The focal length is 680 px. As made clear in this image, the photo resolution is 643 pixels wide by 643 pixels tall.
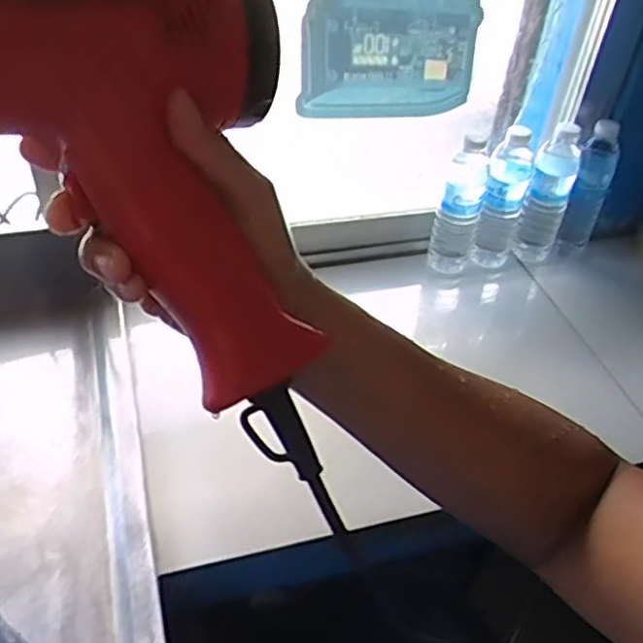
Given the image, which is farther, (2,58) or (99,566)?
(99,566)

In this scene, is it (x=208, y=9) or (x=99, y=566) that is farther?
(x=99, y=566)

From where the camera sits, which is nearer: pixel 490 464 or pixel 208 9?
pixel 208 9

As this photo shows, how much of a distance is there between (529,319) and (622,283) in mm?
151

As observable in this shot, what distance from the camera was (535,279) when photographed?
3.228 ft

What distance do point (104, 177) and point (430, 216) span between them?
74.1cm

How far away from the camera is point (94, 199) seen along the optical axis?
268mm

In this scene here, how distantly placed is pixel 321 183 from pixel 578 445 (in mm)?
638

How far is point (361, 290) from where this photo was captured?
3.315 ft

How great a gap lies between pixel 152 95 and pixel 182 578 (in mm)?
530

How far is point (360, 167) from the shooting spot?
3.001 feet

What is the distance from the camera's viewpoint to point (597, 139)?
92.0 cm

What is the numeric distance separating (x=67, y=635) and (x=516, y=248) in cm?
77.5

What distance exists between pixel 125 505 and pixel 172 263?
0.434 m

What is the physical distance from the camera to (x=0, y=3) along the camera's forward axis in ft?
0.771

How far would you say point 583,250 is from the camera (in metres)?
1.017

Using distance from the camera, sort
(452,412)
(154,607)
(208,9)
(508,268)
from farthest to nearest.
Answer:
(508,268), (154,607), (452,412), (208,9)

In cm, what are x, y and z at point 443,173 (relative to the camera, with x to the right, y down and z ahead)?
(16.8, -20.5, 93.4)

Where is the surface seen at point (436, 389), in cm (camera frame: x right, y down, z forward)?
(6.1, 3.6, 35.8)

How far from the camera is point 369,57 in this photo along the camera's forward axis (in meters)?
0.813

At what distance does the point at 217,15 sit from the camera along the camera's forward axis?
27.3 cm

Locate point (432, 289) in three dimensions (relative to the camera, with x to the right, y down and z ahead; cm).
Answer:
(16.4, -4.6, 99.7)

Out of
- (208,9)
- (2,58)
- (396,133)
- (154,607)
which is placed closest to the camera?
(2,58)
